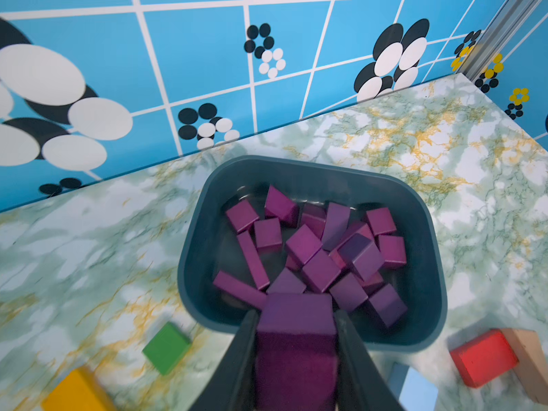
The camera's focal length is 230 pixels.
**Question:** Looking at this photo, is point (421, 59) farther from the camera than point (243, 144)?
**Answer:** Yes.

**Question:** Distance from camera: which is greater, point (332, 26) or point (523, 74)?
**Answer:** Point (523, 74).

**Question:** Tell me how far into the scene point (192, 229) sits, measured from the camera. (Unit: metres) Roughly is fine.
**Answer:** 0.22 meters.

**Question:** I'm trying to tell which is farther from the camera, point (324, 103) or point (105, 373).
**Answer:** Point (324, 103).

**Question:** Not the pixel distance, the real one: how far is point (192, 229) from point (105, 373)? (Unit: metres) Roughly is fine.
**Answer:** 0.15 meters.

